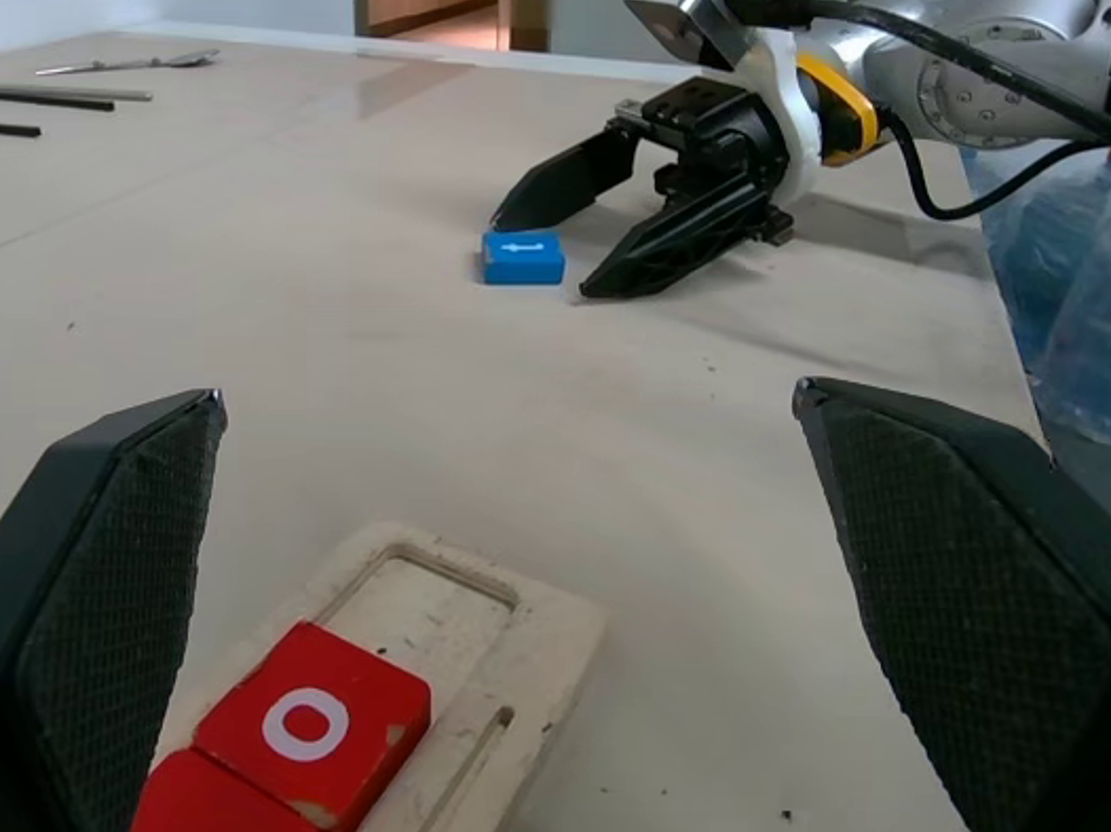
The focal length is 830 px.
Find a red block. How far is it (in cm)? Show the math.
Location: (326, 719)
Edge pixels: (255, 672), (389, 778)
Size in the image = √((389 − 255)² + (778 − 672)²) = 171 px
Physical size ≈ 3.1 cm
Distance = focal length × physical size / size in the image = 830 × 3.1 / 171 = 15.0 cm
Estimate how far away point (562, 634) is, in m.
0.170
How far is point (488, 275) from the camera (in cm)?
32.6
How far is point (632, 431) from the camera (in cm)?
24.1
